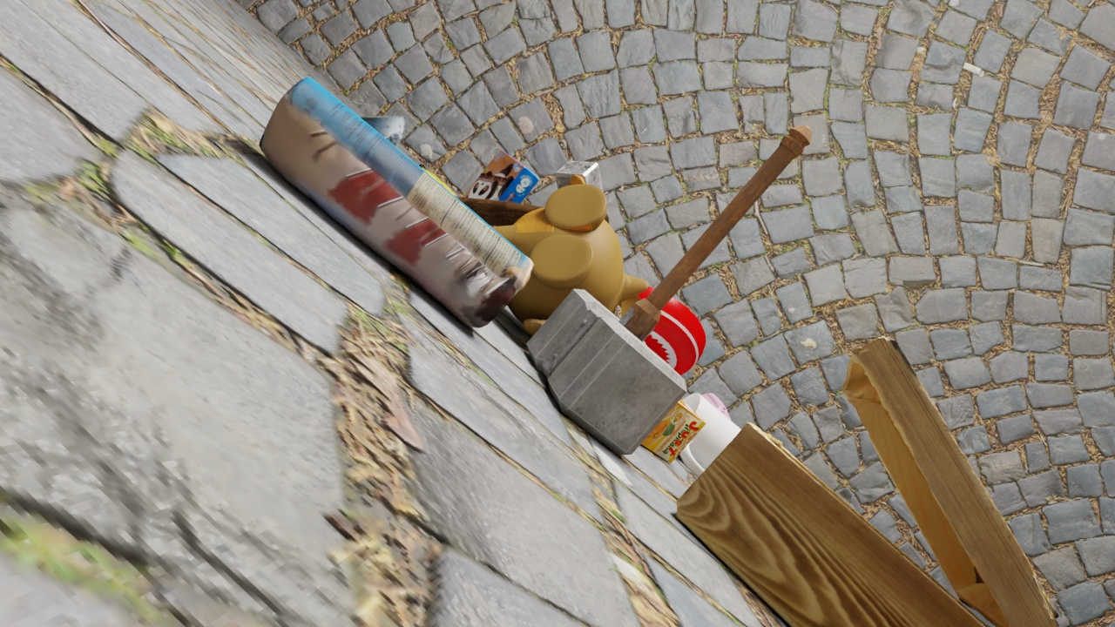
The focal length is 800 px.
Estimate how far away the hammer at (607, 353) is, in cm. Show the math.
Edges: (527, 348), (810, 131)
Real size parallel to the image plane ~ 31.5 cm
Size in pixels = sqrt((810 - 527)**2 + (348 - 131)**2) = 357 px
Distance = focal length * real size / size in pixels = 800 * 31.5 / 357 = 70.6 cm
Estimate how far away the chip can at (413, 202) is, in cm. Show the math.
Edges: (275, 107), (510, 302)
Real size parallel to the image plane ~ 24.3 cm
Size in pixels = sqrt((510 - 275)**2 + (302 - 107)**2) = 305 px
Distance = focal length * real size / size in pixels = 800 * 24.3 / 305 = 63.7 cm
